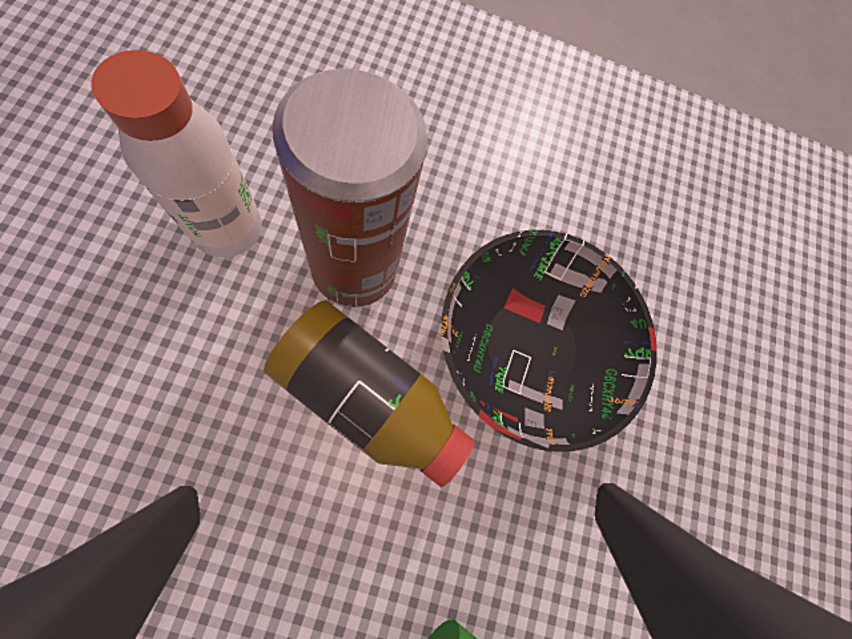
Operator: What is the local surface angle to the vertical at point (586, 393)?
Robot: 53°
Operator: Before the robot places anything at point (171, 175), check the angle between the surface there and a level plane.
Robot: 69°
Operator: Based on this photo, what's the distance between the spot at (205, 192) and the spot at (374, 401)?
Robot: 124 mm
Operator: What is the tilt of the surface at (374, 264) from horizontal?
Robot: 90°
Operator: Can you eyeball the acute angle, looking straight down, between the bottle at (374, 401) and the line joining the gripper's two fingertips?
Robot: 37°
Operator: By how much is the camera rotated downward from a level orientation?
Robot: 73°
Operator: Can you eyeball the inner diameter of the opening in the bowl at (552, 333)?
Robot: 122 mm
